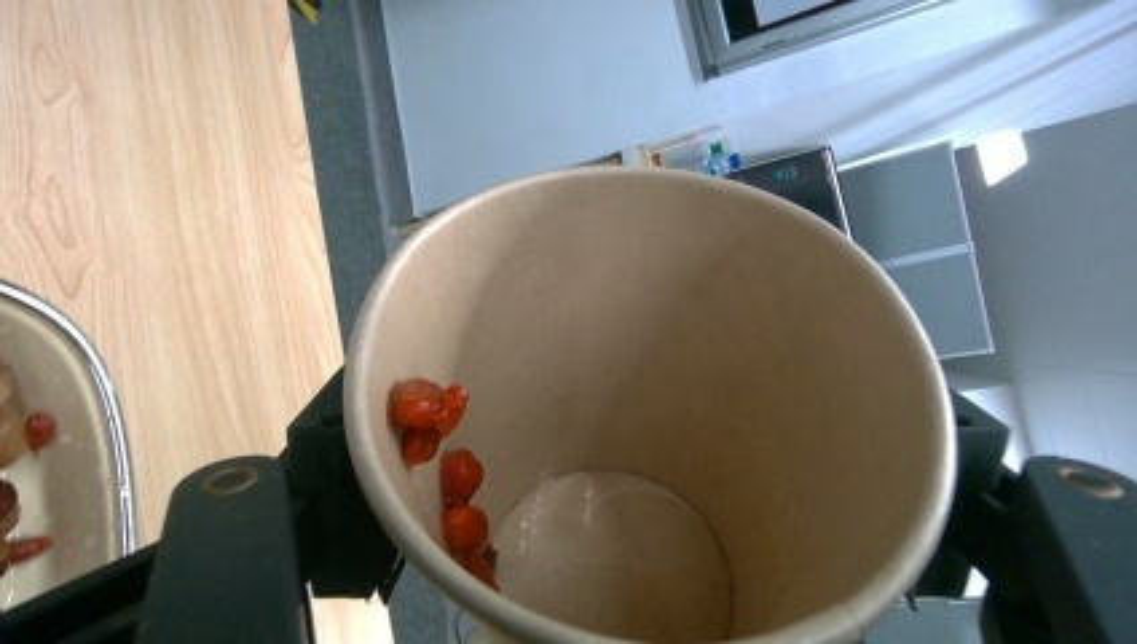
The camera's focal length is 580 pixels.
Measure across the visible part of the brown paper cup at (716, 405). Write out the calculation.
Real size ≈ 7.1 cm
Endpoints: (347, 405), (947, 405)
Size in the image = 947 − 347 = 600 px
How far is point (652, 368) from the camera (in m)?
0.131
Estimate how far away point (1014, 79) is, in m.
1.435
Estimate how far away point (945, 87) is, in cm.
139.5
